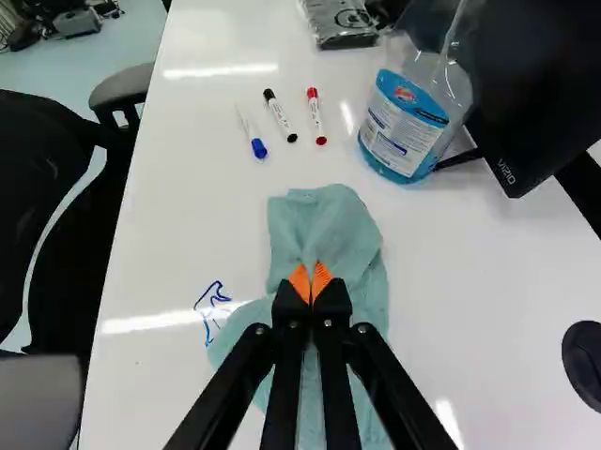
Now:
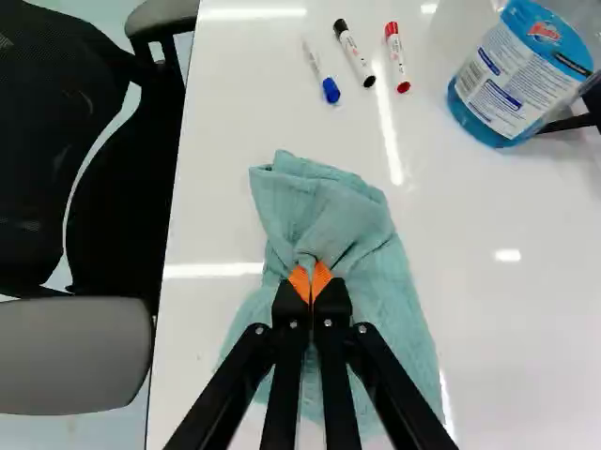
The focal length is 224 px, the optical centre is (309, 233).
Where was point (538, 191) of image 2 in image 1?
[442, 218]
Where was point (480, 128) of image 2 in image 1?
[384, 170]
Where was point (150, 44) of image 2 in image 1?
[114, 113]
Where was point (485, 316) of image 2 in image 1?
[398, 339]
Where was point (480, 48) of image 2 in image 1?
[369, 108]
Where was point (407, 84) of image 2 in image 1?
[323, 138]
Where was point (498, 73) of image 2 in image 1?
[383, 127]
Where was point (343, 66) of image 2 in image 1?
[271, 126]
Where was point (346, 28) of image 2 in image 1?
[272, 96]
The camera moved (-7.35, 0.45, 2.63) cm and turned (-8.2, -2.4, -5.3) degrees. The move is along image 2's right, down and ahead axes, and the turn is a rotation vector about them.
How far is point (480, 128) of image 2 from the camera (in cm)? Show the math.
Match in image 1: (384, 170)
Lens distortion: small
Corrected for the turn = (384, 170) rotated by (8.2, 2.4, 5.3) degrees = (406, 141)
Disparity in x = 406 - 480 = -74 px
Pixels from centre = 406 - 309 = 97 px
Depth = (focal length × move right - pixels from centre × move ahead) / disparity = (224 × (-7.35) - 97 × 2.63) / (-74) = (-1646.4 - 255.11) / (-74) = -1901.51 / (-74) = 25.7 cm
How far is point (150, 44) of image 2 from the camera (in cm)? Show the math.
Match in image 1: (114, 113)
Lens distortion: too large to triangulate
Depth ≈ 50.2 cm
